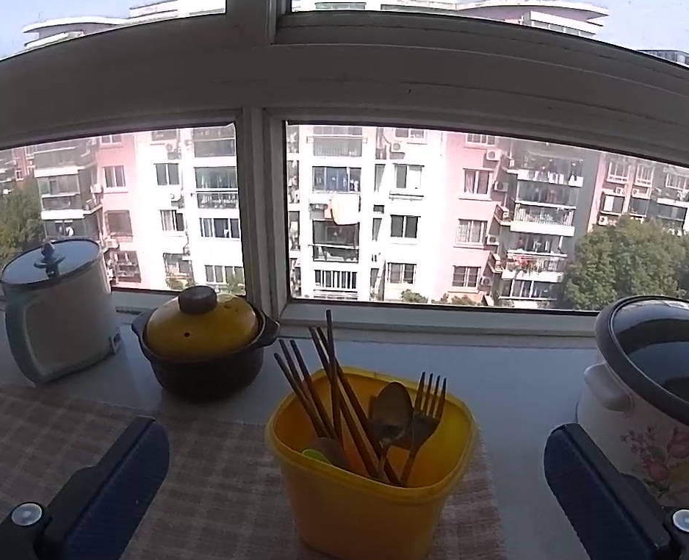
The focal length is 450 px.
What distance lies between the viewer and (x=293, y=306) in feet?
2.35

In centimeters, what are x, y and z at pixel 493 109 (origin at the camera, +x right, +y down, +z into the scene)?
(18.5, -21.4, 51.4)

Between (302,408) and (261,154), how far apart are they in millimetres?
367

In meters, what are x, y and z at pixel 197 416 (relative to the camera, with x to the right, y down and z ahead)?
(-0.176, 0.163, 0.506)

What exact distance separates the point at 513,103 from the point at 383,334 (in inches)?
15.12

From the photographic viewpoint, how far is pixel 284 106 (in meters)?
0.55

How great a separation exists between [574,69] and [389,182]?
30.5 centimetres

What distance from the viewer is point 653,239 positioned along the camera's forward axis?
0.64 metres

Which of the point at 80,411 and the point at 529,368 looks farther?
the point at 529,368

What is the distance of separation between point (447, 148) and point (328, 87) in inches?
7.58

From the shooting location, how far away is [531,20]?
1.699 ft

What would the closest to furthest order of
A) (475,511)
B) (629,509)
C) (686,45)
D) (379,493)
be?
(629,509) → (379,493) → (475,511) → (686,45)

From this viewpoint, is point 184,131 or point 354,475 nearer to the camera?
point 354,475

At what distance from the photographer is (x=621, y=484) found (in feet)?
0.25

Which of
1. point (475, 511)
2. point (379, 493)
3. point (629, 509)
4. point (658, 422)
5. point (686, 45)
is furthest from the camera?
point (686, 45)

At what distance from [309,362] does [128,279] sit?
375mm

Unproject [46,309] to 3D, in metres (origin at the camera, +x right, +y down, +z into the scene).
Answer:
(-0.393, 0.036, 0.501)

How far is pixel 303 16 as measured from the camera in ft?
1.74

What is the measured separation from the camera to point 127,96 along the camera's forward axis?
0.54 metres

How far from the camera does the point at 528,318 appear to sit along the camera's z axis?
0.69 meters

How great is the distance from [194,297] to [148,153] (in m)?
0.28

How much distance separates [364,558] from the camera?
1.050 feet
